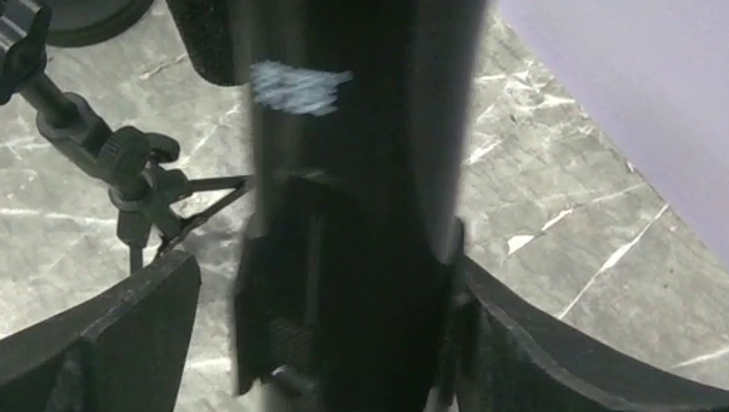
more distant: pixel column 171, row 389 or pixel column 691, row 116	pixel column 691, row 116
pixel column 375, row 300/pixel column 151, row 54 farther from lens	pixel column 151, row 54
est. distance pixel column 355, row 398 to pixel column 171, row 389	4.3 centimeters
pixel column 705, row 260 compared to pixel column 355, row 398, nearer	pixel column 355, row 398
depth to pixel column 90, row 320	9.6 centimeters
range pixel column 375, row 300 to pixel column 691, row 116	29.2 centimeters
